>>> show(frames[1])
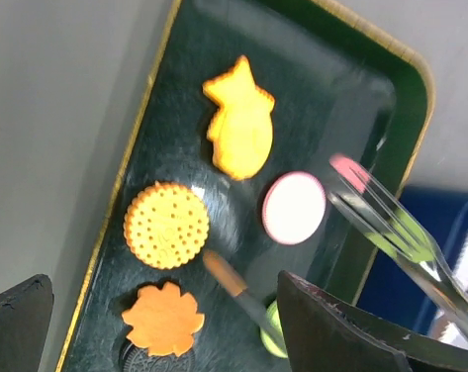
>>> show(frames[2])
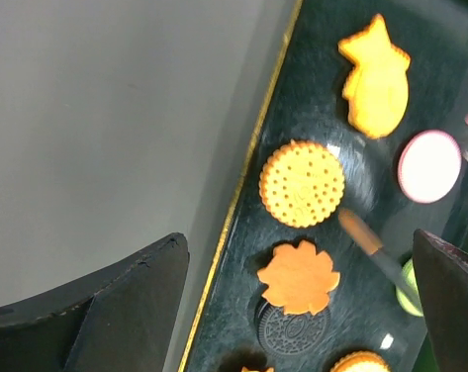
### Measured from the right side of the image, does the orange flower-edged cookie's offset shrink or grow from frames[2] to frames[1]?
grow

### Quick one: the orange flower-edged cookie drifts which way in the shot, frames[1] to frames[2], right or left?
right

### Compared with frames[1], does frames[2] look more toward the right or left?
left

